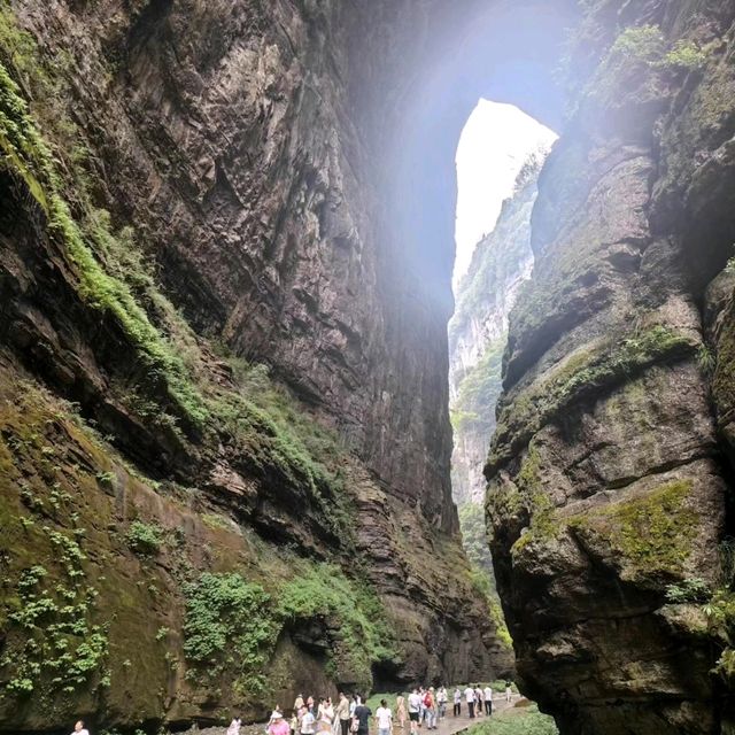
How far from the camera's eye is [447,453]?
1626 inches

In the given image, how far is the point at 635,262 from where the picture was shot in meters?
13.2

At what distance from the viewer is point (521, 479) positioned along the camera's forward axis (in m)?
12.3

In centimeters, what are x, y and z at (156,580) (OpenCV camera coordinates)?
(-391, 396, 1029)

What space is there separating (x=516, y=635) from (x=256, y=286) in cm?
1468

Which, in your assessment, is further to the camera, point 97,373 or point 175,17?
point 175,17

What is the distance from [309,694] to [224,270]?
13361 mm

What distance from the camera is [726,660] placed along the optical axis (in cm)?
692

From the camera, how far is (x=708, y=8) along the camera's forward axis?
12.7 metres

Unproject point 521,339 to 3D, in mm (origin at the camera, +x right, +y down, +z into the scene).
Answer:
(4381, -798, 15711)

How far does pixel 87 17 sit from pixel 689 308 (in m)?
16.8

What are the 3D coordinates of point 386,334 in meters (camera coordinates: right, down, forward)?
(1.15, -1.99, 33.62)

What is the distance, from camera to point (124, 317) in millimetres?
11422

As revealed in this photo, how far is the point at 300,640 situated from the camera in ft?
48.2

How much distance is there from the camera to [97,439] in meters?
10.4

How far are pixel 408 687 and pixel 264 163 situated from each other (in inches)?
818

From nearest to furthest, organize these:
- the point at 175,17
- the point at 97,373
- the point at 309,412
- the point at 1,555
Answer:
the point at 1,555 → the point at 97,373 → the point at 175,17 → the point at 309,412

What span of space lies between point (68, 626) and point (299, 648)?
8242 millimetres

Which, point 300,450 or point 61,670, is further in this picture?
point 300,450

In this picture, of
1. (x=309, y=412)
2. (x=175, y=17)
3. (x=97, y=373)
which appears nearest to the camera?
(x=97, y=373)

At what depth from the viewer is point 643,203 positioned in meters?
13.9

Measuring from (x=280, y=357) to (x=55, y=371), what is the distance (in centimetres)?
1323

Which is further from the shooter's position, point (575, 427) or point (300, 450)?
point (300, 450)
